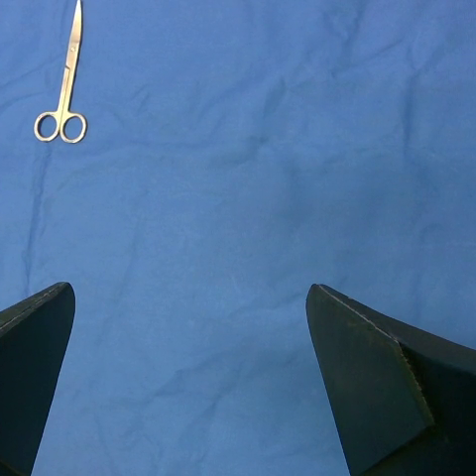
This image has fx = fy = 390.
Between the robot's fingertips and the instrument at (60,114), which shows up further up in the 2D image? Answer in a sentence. In the 2D image, the instrument at (60,114) appears further up.
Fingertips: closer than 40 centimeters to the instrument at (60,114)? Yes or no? yes
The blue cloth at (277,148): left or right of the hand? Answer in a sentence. In this image, the blue cloth sits on the gripper's right.
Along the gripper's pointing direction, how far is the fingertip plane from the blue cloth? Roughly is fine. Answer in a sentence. The approach-axis offset between the TCP and the blue cloth is 17 centimeters.
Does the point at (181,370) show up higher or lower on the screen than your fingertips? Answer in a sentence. In the picture, the point at (181,370) appears lower than the fingertips.
